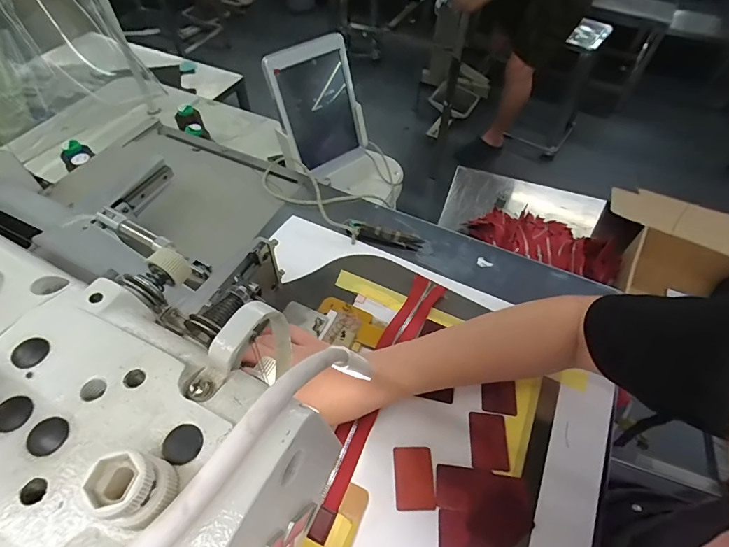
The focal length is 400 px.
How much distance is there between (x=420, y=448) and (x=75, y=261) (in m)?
0.356

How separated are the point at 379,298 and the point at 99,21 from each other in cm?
77.4

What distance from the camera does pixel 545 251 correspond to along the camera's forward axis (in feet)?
2.591

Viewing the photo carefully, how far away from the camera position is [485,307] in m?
0.474

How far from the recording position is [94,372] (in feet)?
0.483

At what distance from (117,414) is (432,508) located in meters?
0.300

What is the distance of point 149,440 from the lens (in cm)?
13.4

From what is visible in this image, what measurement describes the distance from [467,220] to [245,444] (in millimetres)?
880

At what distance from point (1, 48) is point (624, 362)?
98.4cm

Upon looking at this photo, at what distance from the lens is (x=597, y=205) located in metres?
1.004

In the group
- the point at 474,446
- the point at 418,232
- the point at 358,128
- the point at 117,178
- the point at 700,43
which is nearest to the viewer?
the point at 474,446

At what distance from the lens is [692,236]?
1.015 m

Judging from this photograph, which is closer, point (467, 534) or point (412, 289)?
point (467, 534)

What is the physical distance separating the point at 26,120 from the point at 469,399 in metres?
0.881

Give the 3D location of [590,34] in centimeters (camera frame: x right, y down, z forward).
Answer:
(96.5, -101.9, 170.1)

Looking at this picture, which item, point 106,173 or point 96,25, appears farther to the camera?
point 96,25

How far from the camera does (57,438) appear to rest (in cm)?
13.3

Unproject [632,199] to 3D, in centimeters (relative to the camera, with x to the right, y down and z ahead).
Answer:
(68.4, -19.0, 101.8)

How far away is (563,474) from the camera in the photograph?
0.373 meters

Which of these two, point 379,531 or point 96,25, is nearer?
point 379,531

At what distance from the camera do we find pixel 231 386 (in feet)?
0.497

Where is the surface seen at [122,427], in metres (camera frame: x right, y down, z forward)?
(-0.082, 0.052, 0.136)

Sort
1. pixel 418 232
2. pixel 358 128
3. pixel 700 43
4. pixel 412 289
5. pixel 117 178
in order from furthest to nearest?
pixel 700 43 → pixel 358 128 → pixel 117 178 → pixel 418 232 → pixel 412 289
